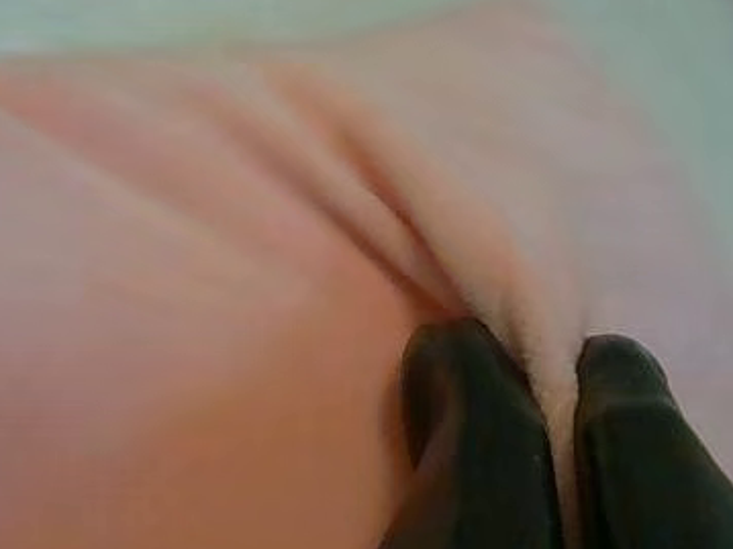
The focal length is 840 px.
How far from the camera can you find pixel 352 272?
117 mm

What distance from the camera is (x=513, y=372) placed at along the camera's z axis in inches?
3.61

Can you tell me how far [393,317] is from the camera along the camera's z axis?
114 mm

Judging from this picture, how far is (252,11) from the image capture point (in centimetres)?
47.9

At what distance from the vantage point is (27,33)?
390 mm

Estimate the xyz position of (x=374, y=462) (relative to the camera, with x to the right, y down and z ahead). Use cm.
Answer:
(0.1, 2.2, 9.9)

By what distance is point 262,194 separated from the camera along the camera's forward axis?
4.69 inches

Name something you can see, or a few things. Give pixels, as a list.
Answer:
- soft pink fleece blanket (129, 415)

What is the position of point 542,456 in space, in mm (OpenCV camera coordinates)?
(16, 17, 75)

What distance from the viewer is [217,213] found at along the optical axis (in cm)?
11.7

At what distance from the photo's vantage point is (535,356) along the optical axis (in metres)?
0.099
